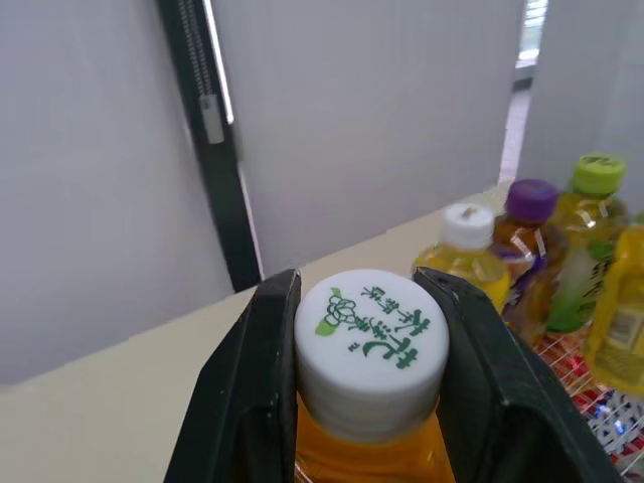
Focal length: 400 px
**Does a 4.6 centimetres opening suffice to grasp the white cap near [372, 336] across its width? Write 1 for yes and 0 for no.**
1

